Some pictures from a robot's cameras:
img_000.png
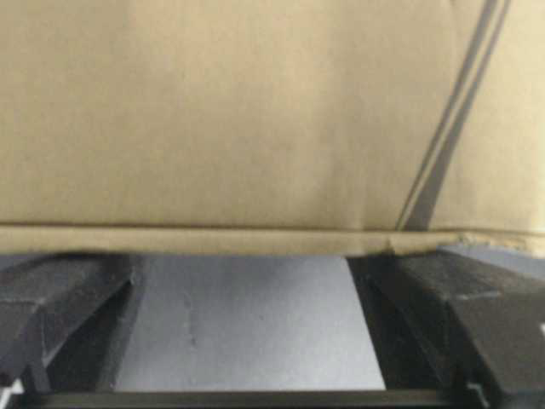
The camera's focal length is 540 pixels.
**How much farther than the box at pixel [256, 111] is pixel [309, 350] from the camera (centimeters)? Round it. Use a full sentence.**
The front-to-back separation from the box at pixel [256, 111] back to pixel [309, 350] is 5 centimeters.

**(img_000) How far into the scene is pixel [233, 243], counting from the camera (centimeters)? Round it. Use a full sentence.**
The camera is separated from pixel [233, 243] by 11 centimeters.

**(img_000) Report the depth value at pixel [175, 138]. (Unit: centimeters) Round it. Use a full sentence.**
Measured from the camera, pixel [175, 138] is 11 centimeters away.

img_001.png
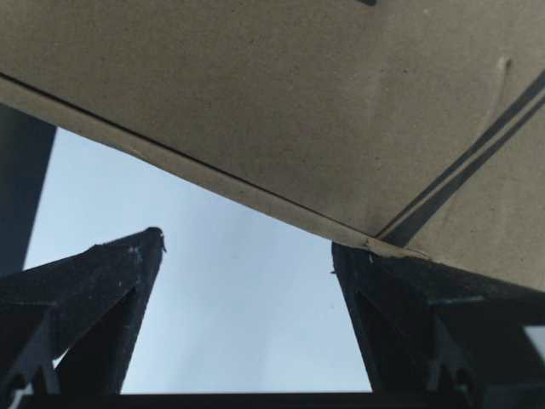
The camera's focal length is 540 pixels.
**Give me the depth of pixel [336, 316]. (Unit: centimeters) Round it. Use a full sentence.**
From the viewpoint of this photo, pixel [336, 316] is 23 centimeters away.

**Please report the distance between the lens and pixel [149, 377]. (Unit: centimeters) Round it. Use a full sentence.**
Along the camera's viewing axis, pixel [149, 377] is 25 centimeters out.

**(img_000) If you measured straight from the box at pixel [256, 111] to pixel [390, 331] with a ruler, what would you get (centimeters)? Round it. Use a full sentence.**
The actual distance between the box at pixel [256, 111] and pixel [390, 331] is close to 6 centimeters.

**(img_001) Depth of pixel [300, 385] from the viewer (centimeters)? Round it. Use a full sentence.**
The z-distance from the camera to pixel [300, 385] is 24 centimeters.

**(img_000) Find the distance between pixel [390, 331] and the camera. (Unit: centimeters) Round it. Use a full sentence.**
The picture puts pixel [390, 331] at a depth of 12 centimeters.

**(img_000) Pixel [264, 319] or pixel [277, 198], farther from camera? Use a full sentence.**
Of the two, pixel [264, 319] and pixel [277, 198], the farther is pixel [264, 319].

